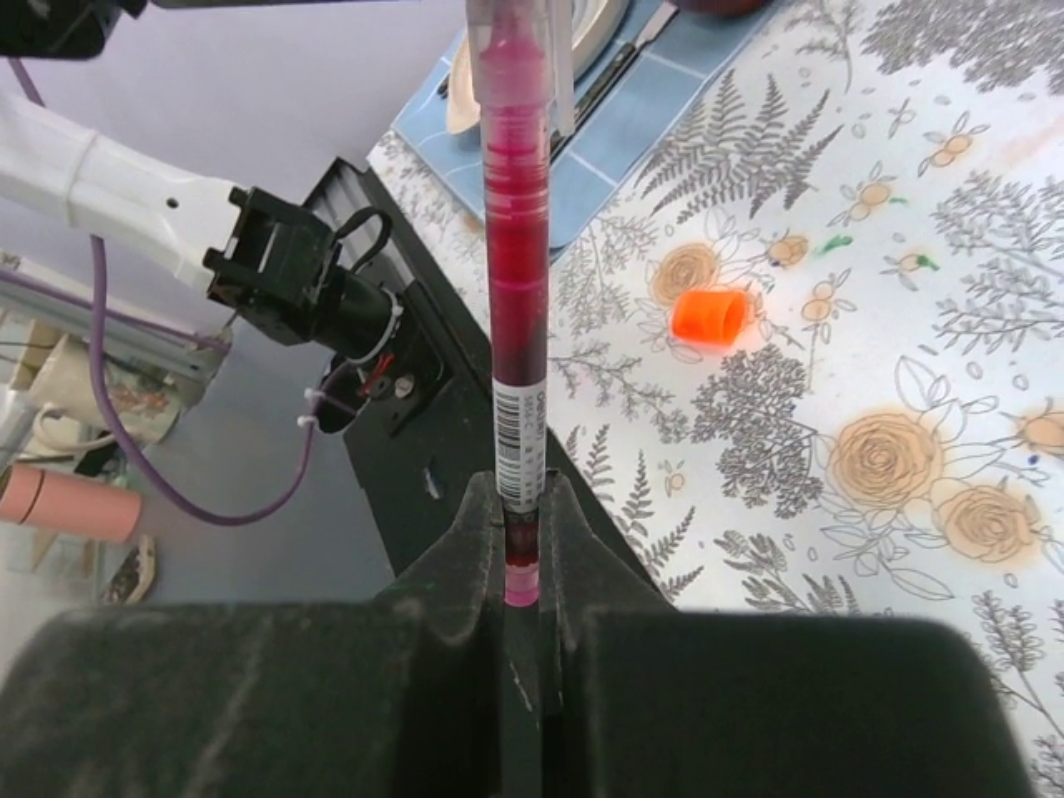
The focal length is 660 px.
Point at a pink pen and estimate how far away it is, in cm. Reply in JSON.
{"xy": [522, 62], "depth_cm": 8.7}
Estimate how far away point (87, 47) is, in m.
0.230
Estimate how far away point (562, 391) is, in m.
0.385
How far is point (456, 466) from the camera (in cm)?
42.5
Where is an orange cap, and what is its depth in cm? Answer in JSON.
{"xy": [707, 316], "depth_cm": 32.0}
